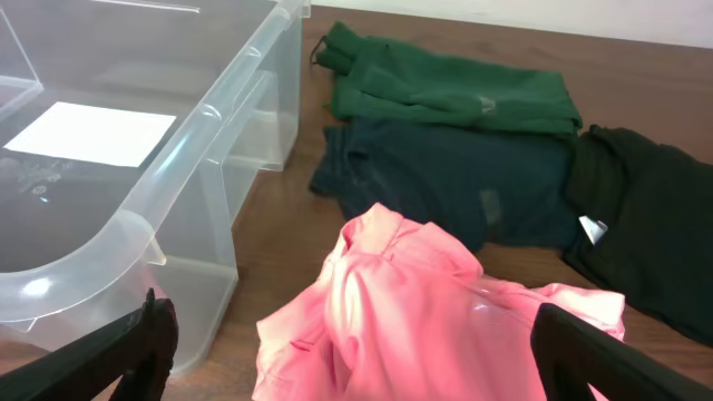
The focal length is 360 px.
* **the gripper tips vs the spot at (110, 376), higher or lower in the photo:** higher
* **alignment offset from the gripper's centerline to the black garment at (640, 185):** 21.2cm to the right, then 3.0cm down
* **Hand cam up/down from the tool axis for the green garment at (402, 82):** up
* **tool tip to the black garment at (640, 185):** 27.7cm
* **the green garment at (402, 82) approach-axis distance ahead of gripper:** 27.9cm
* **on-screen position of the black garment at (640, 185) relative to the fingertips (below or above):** above
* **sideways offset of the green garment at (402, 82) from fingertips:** 4.4cm to the right
